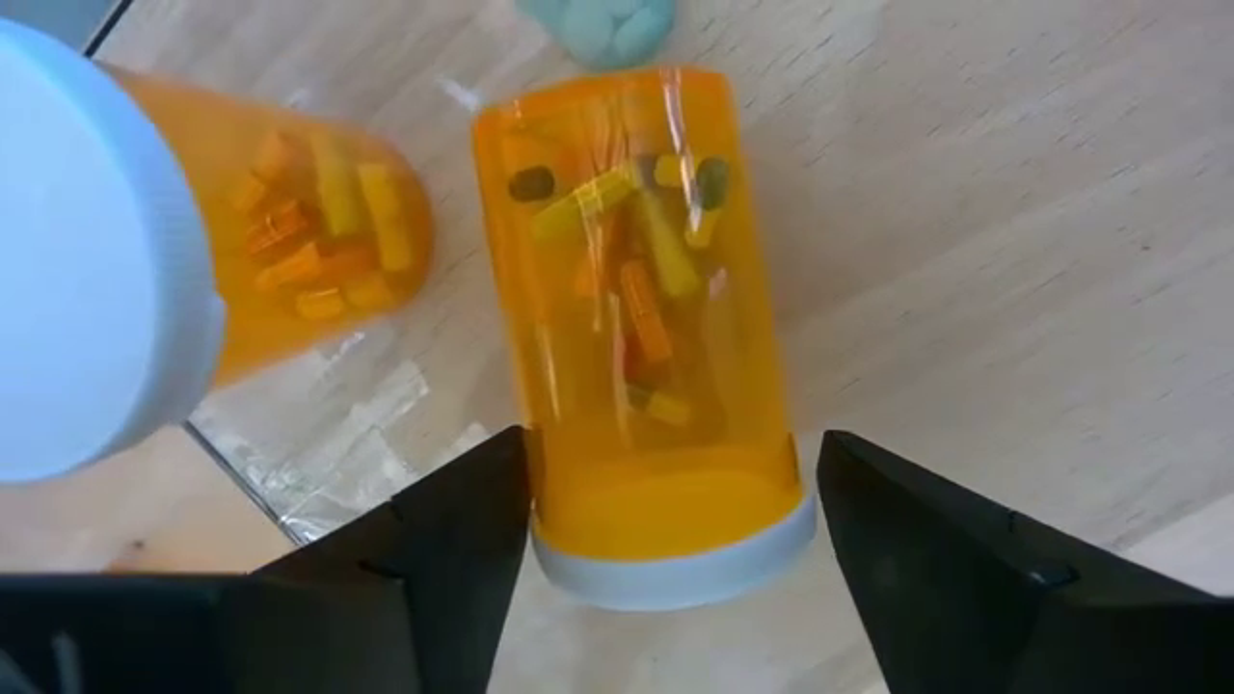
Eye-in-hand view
The longest visible dimension of the orange bottle located at (x=675, y=504) is 76 millimetres.
The width of the orange bottle located at (x=675, y=504) is 42 millimetres.
In this image, the depth of the round white cap located at (x=108, y=299) is roughly 56 millimetres.
